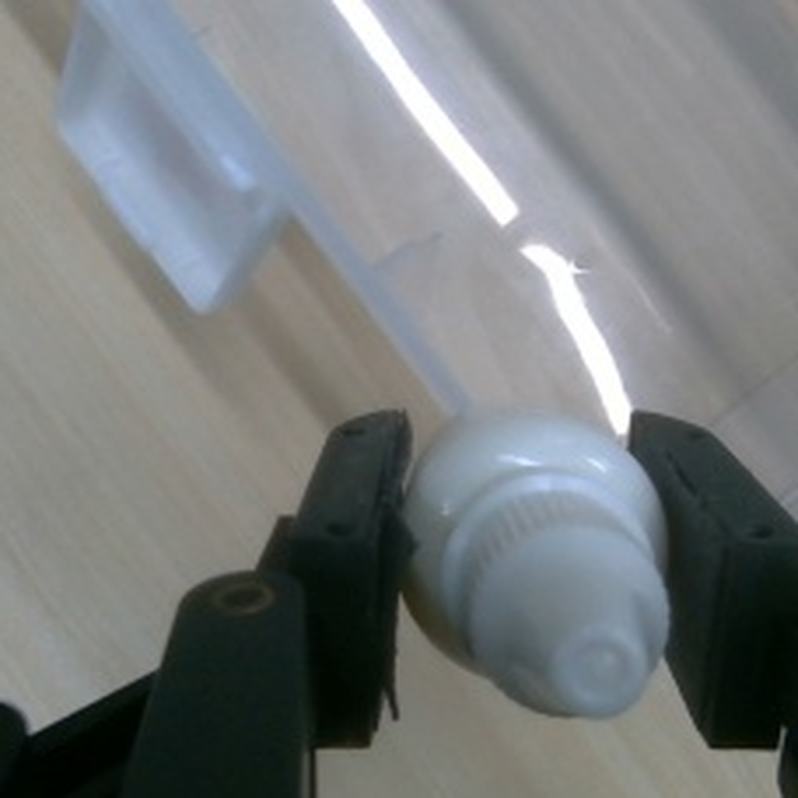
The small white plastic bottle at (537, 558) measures three centimetres across.
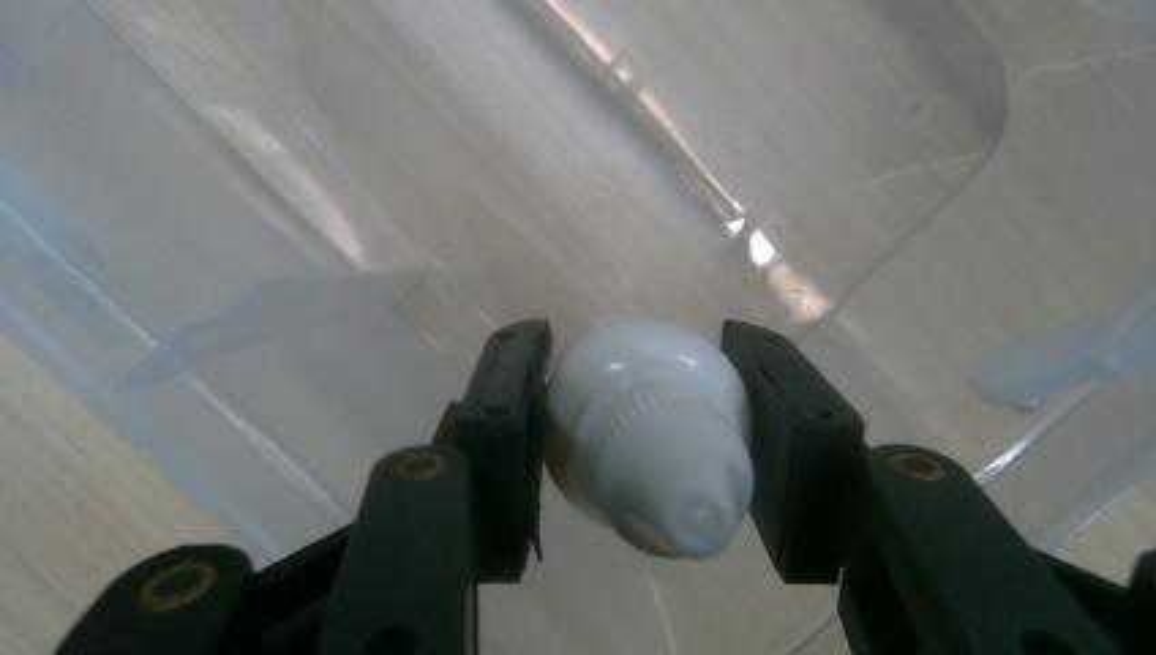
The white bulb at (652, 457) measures three centimetres across.
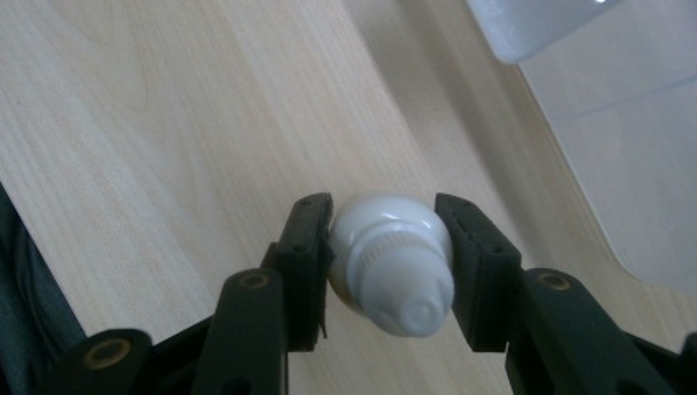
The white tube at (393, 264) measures three centimetres across.
